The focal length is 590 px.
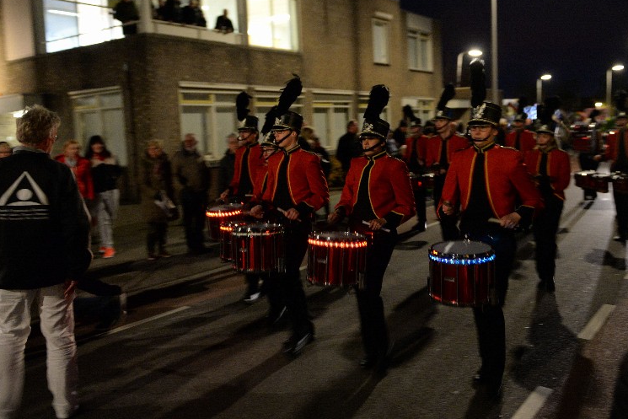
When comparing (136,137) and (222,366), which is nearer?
(222,366)

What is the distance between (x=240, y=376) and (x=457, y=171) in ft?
8.03

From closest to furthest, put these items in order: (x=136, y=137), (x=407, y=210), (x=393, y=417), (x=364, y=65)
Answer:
(x=393, y=417), (x=407, y=210), (x=136, y=137), (x=364, y=65)

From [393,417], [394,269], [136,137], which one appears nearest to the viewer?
[393,417]

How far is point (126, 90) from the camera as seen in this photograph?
51.6ft

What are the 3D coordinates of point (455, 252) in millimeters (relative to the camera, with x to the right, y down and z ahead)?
(990, 300, 4051)

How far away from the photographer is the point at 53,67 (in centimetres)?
1841

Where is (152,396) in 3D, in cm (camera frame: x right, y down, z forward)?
(-123, 143, 468)

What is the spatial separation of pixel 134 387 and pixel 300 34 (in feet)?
56.2

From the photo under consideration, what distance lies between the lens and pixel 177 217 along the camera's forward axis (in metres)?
10.0

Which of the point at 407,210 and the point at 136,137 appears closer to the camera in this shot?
the point at 407,210

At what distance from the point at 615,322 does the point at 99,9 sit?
19346 mm

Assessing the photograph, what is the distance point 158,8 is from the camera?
54.0ft

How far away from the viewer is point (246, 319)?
6.44 meters

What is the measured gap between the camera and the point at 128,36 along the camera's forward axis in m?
15.5

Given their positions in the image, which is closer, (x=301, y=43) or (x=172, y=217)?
(x=172, y=217)

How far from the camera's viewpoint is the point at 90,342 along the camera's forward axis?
6.01 meters

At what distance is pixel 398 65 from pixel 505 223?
73.1 ft

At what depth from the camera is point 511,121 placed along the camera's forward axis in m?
21.4

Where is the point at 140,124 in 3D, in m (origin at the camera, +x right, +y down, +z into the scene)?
(-4.43, -2.20, 15.37)

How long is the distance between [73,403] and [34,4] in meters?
18.0

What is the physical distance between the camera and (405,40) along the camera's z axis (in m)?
26.3

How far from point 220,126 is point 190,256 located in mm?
8257
